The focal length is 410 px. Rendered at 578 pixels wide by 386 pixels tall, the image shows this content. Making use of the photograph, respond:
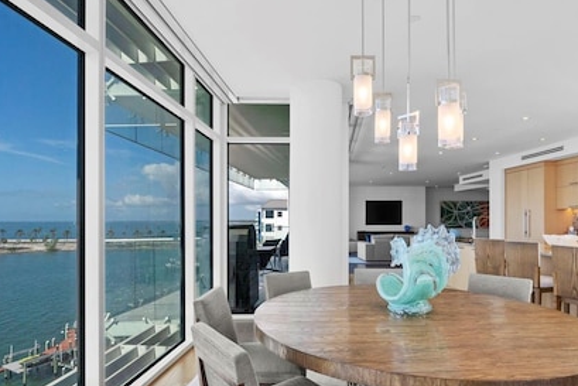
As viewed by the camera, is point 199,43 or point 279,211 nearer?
point 199,43

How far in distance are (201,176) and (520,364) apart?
3.61 m

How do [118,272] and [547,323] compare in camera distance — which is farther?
[118,272]

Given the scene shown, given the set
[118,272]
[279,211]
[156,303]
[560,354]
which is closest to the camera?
[560,354]

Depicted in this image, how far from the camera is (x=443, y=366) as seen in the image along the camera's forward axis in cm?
118

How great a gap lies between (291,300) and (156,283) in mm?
1674

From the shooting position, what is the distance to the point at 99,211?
2.33 meters

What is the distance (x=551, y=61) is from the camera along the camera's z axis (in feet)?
12.3

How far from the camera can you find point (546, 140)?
730 cm

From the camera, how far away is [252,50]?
3.49m

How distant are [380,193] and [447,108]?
13327mm

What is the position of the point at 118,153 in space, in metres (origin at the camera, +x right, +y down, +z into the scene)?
(-1.17, -0.26, 2.88)

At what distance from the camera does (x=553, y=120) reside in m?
5.91

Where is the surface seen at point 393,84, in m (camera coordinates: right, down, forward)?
(1.06, -1.08, 4.30)

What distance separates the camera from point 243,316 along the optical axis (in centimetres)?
464

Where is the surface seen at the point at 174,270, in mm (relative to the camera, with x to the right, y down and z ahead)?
(-1037, 715, 3717)

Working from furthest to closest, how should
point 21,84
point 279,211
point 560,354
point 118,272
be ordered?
point 279,211 → point 118,272 → point 21,84 → point 560,354

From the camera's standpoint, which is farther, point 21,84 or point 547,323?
point 21,84

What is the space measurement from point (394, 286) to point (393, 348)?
616mm

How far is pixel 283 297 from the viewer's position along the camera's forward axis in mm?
2206

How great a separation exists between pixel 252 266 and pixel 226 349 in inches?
146

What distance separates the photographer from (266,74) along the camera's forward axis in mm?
4012

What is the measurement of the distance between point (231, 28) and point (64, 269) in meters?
2.01
